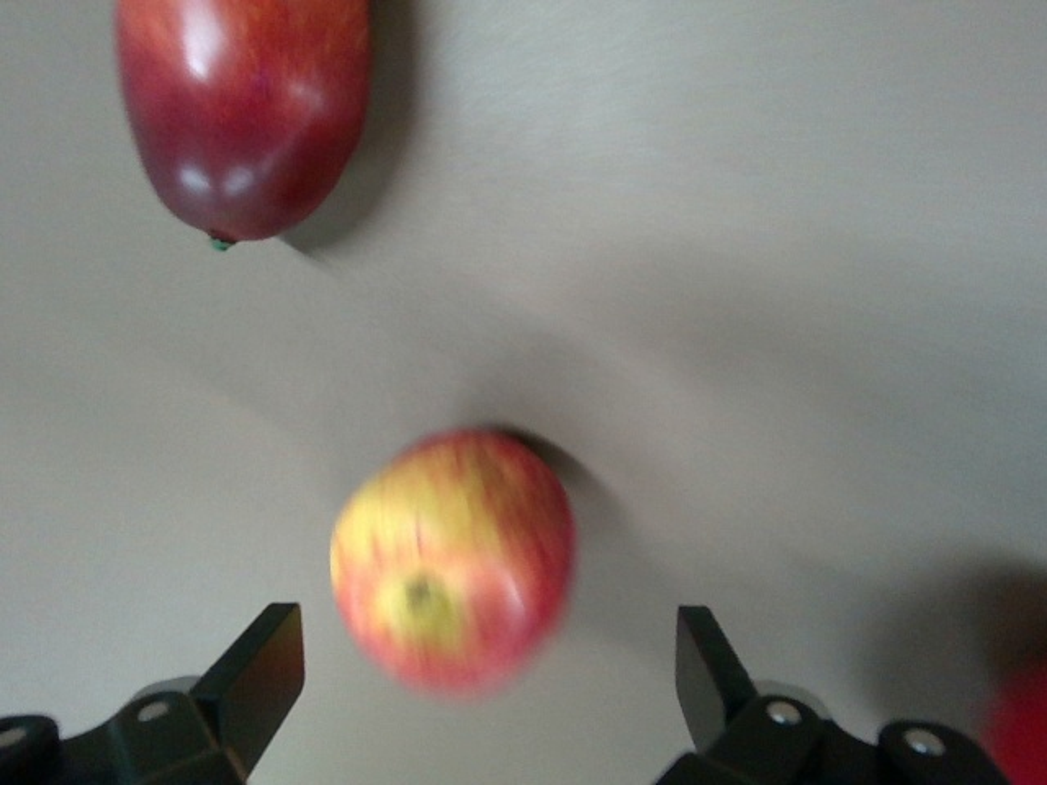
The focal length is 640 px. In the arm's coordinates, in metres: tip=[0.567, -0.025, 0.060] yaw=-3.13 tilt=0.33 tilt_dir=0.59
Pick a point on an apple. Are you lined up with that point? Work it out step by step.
Apple: pixel (452, 547)
Where the gripper would land: (492, 633)
Offset right in the image ≈ -0.011 m
Offset up in the image ≈ 0.023 m
Image right, in the arm's axes = (cos(yaw), sin(yaw)) = (cos(-3.13), sin(-3.13)) = (-1.000, -0.012)
Image up, in the arm's axes = (-sin(yaw), cos(yaw)) = (0.012, -1.000)
Move = offset right * image right + offset up * image up = -0.011 * (-1.000, -0.012) + 0.023 * (0.012, -1.000) = (0.011, -0.023) m
Goal = tip + move = (0.567, -0.025) + (0.011, -0.023) = (0.578, -0.048) m
Distance to move = sqrt(0.011^2 + (-0.023)^2) = 0.025 m
Lined up (within 0.02 m)? 0.025 >= 0.02, so no
